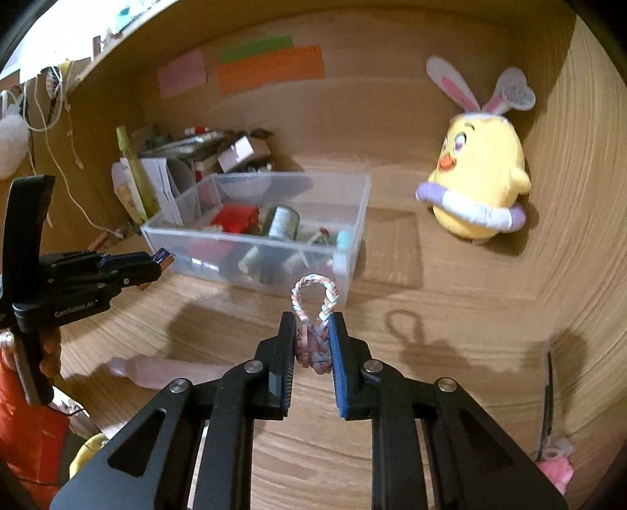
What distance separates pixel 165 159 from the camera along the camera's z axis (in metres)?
0.32

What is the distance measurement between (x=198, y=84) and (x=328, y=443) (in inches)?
23.31

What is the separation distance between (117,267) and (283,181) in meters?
0.24

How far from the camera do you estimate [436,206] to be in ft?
0.89

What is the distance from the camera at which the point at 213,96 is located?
0.38 metres

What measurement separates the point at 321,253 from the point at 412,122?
301mm

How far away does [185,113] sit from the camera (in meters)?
0.41

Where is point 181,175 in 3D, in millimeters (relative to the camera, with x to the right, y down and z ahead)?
(-219, -146, 357)

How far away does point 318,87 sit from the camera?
1.083ft

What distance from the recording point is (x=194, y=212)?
0.33 meters

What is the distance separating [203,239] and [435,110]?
385 millimetres

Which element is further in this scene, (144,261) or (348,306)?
(348,306)

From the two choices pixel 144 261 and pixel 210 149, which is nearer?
pixel 144 261

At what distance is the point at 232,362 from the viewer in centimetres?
19.3

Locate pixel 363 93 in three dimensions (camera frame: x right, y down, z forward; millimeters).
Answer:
(88, -269, 317)

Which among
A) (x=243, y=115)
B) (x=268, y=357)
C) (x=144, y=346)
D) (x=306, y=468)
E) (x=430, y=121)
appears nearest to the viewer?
(x=268, y=357)

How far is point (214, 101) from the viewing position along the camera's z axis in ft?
1.26

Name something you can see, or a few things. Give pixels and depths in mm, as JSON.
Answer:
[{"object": "bin", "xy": [353, 243], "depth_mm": 187}, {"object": "pink tube", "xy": [157, 369], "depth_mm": 173}, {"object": "yellow chick plush", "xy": [478, 188], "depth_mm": 217}, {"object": "blue box", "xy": [165, 257], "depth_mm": 203}]
